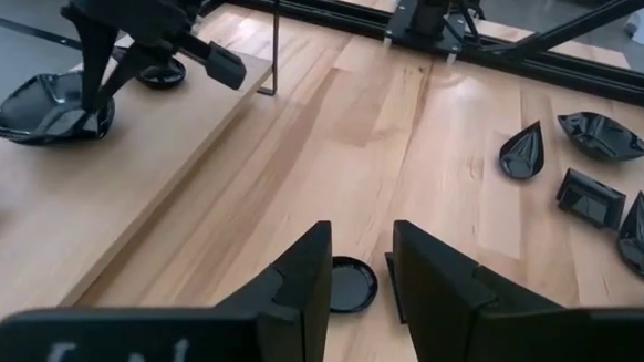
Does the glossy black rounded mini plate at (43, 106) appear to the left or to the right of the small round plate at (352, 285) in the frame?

left

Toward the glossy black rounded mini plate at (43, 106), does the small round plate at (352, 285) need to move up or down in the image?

up

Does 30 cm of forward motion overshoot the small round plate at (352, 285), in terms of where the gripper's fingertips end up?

yes

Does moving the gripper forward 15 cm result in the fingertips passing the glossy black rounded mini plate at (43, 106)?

no

